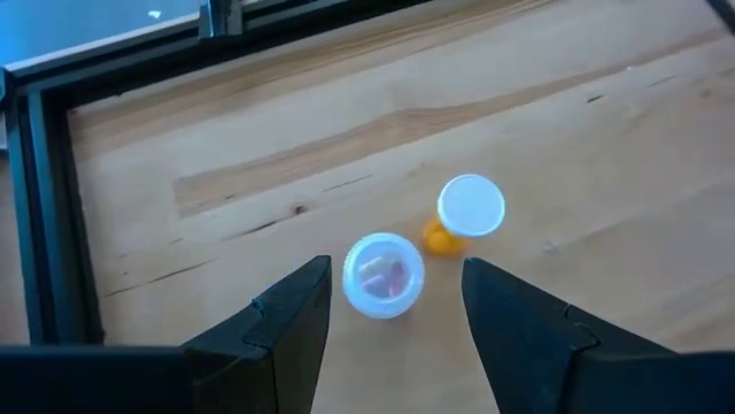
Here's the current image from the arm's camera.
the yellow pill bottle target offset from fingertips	1.2 in right, then 0.3 in up, then 1.7 in forward
